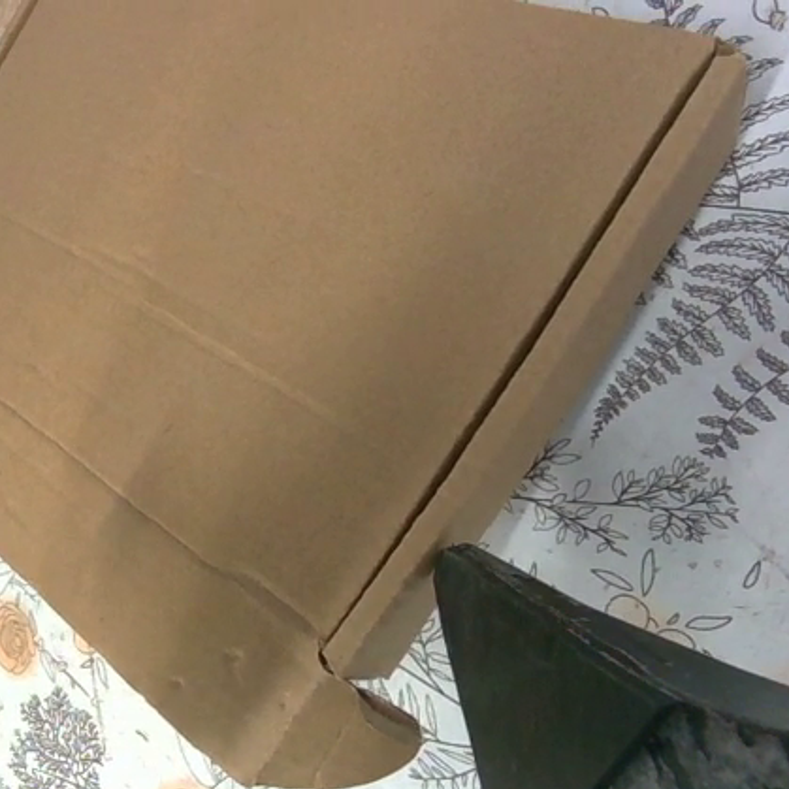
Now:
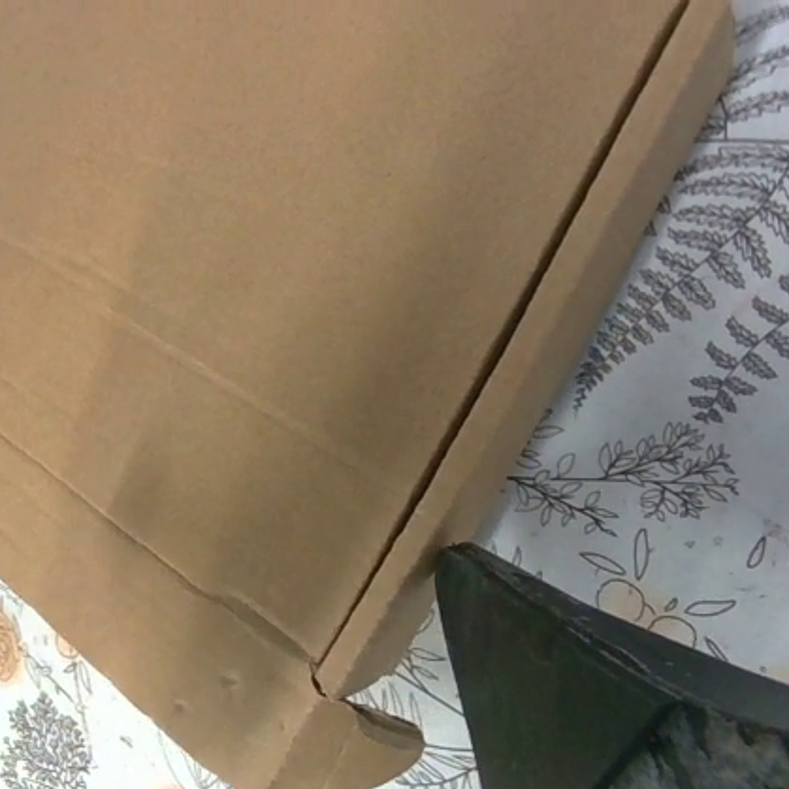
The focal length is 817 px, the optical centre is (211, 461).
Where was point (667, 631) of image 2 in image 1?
[668, 638]
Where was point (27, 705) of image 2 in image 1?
[40, 698]
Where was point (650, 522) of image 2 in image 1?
[657, 544]
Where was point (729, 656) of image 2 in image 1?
[727, 663]
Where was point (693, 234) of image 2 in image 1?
[706, 289]
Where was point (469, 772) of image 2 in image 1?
[475, 770]
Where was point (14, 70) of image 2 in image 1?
[75, 96]
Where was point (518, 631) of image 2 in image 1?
on the gripper
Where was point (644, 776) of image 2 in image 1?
on the gripper
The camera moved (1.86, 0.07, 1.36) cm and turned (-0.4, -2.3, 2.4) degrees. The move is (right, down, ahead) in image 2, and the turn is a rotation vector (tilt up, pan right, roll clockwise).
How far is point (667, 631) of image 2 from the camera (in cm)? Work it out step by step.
Same point in image 1: (668, 638)
Lens distortion: small
Corrected for the turn = (668, 638) rotated by (0.4, 2.3, -2.4) degrees = (719, 616)
Disparity in x = 719 - 667 = 52 px
Pixels from centre = 719 - 211 = 508 px
Depth = (focal length * move right - pixels from centre * move ahead) / disparity = (817 * 1.86 - 508 * 1.36) / 52 = (1519.62 - 690.88) / 52 = 828.74 / 52 = 15.9 cm
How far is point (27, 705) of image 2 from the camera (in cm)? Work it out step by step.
Same point in image 1: (40, 698)
Lens distortion: small
Corrected for the turn = (40, 698) rotated by (0.4, 2.3, -2.4) degrees = (84, 696)
Disparity in x = 84 - 27 = 57 px
Pixels from centre = 84 - 211 = -127 px
Depth = (focal length * move right - pixels from centre * move ahead) / disparity = (817 * 1.86 - (-127) * 1.36) / 57 = (1519.62 - (-172.72)) / 57 = 1692.34 / 57 = 29.7 cm
